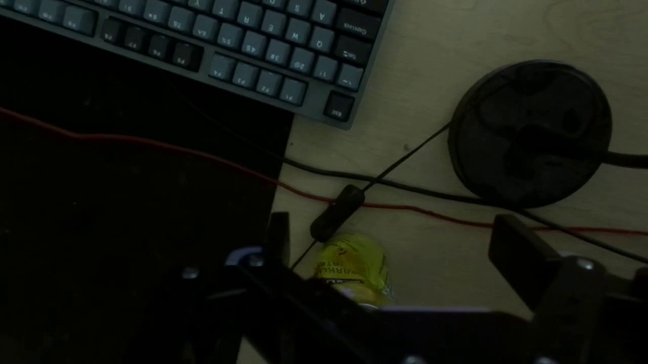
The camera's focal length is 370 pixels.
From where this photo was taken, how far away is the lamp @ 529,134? Close to 29.0cm.
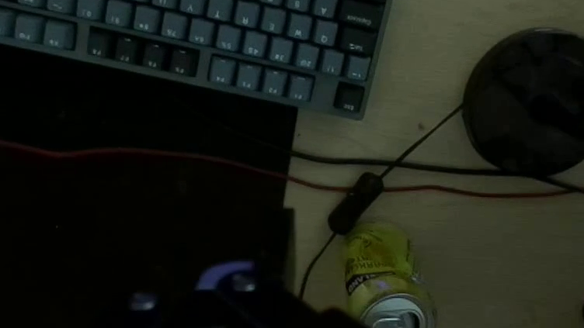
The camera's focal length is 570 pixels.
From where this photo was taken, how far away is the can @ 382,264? Close to 41.3cm.
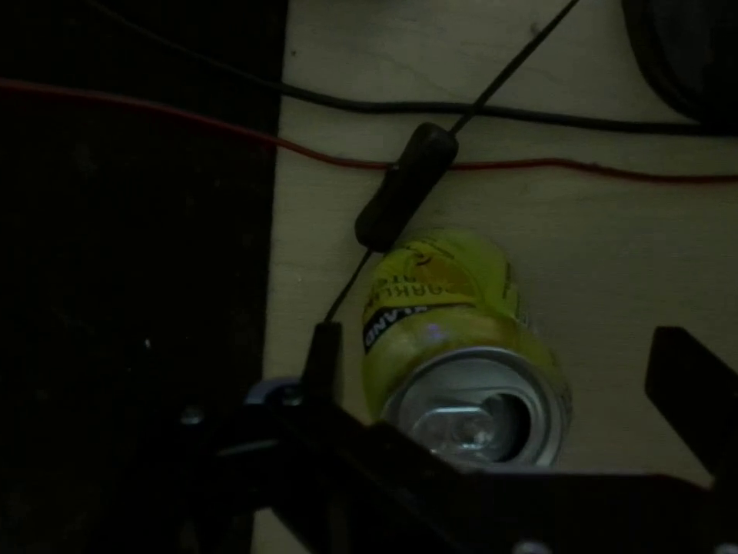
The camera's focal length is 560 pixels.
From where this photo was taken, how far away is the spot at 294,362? Close to 29.2cm.
